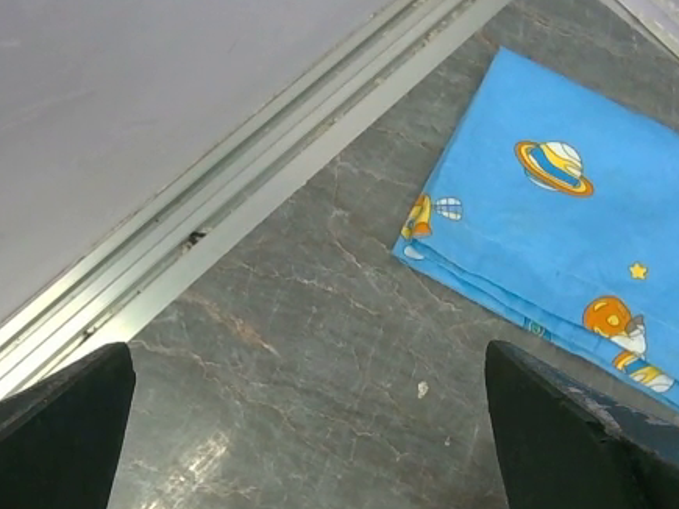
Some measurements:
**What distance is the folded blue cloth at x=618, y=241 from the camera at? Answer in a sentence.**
The folded blue cloth at x=618, y=241 is at a depth of 41.2 centimetres.

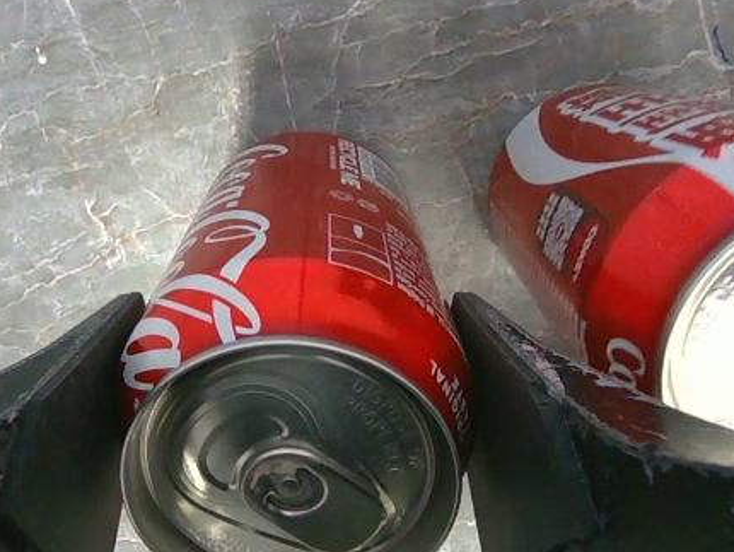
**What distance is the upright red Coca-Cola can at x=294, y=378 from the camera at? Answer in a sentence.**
The upright red Coca-Cola can at x=294, y=378 is at a depth of 10.4 centimetres.

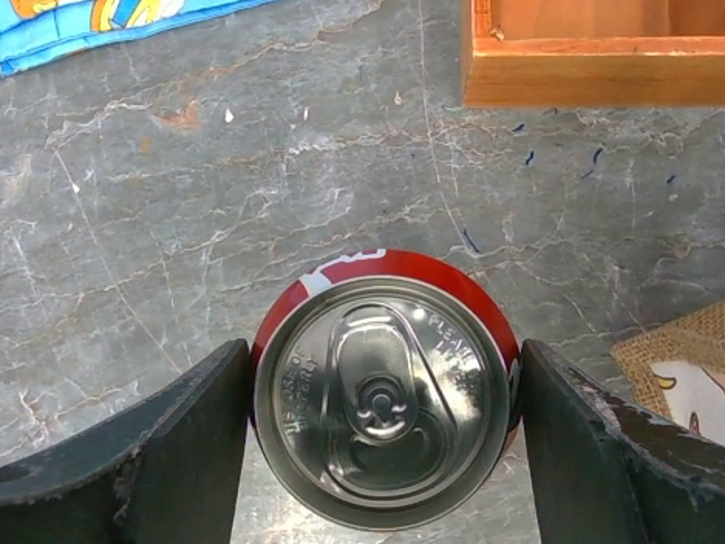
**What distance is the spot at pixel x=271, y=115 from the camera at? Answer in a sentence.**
The spot at pixel x=271, y=115 is at a depth of 26.0 centimetres.

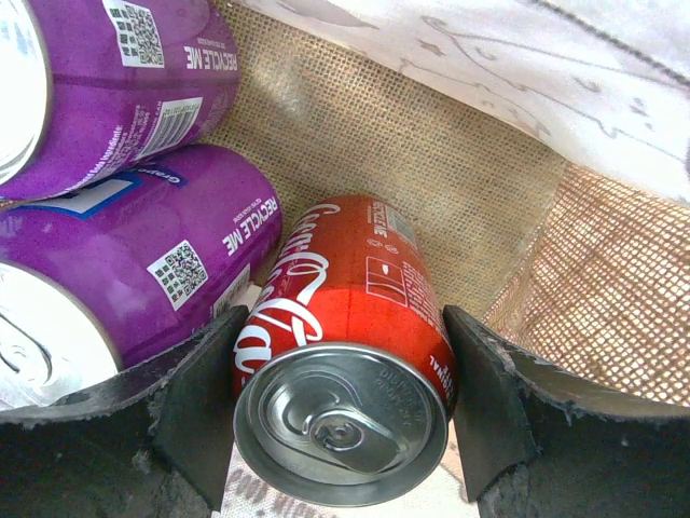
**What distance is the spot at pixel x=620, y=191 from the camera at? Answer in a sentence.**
The spot at pixel x=620, y=191 is at a depth of 13.7 centimetres.

